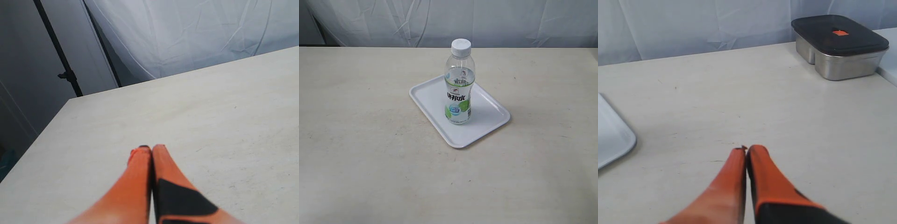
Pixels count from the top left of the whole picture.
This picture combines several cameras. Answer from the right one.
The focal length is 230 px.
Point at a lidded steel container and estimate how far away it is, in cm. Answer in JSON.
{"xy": [841, 47], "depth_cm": 46.1}
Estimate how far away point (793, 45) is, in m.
0.662
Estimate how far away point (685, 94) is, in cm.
48.9
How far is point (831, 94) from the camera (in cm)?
45.3
